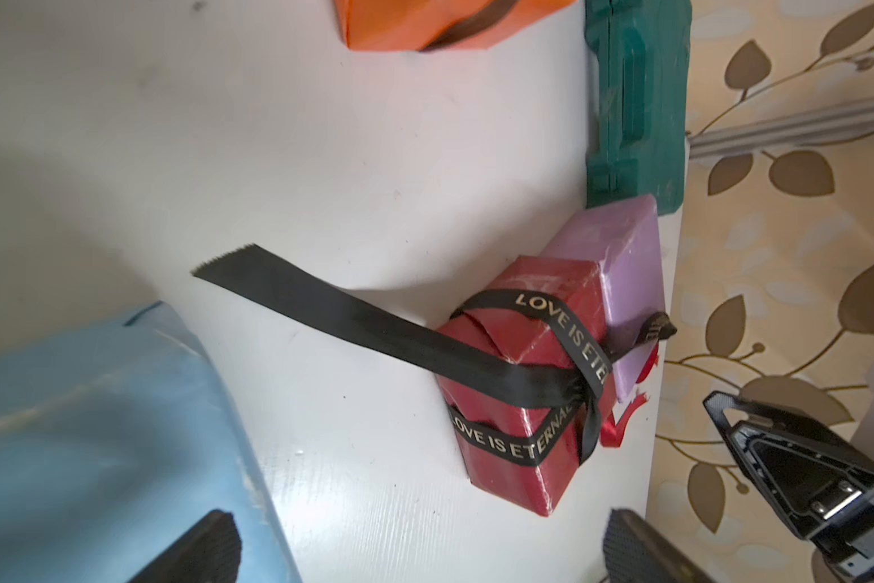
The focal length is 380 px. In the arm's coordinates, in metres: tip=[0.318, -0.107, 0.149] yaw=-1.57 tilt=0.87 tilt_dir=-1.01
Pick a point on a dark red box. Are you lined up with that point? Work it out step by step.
Dark red box: at (516, 337)
Spot straight below the gripper: (234, 413)
Offset right in the picture ≈ 0.142 m
Offset up in the picture ≈ 0.029 m
Picture right, in the arm's axes = (cos(yaw), sin(yaw)) = (cos(-1.57), sin(-1.57)) = (0.001, -1.000)
Picture up, in the arm's axes = (-sin(yaw), cos(yaw)) = (1.000, 0.001)
Move = offset right × picture right + offset up × picture up = 0.142 × (0.001, -1.000) + 0.029 × (1.000, 0.001) = (0.029, -0.142) m
Goal = tip + move = (0.318, -0.107) + (0.029, -0.142) = (0.347, -0.249) m
Length of the move = √(0.029² + (-0.142)²) = 0.145 m
Lined up (within 0.02 m)? 0.145 ≥ 0.02, so no
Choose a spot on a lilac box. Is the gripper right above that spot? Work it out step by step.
Lilac box: at (610, 234)
Spot straight below the gripper: (234, 413)
Offset right in the picture ≈ 0.297 m
Offset up in the picture ≈ 0.104 m
Picture right, in the arm's axes = (cos(yaw), sin(yaw)) = (cos(-1.57), sin(-1.57)) = (0.001, -1.000)
Picture up, in the arm's axes = (-sin(yaw), cos(yaw)) = (1.000, 0.001)
Move = offset right × picture right + offset up × picture up = 0.297 × (0.001, -1.000) + 0.104 × (1.000, 0.001) = (0.104, -0.297) m
Goal = tip + move = (0.318, -0.107) + (0.104, -0.297) = (0.422, -0.404) m
Length of the move = √(0.104² + (-0.297)²) = 0.315 m
Lined up (within 0.02 m)? 0.315 ≥ 0.02, so no
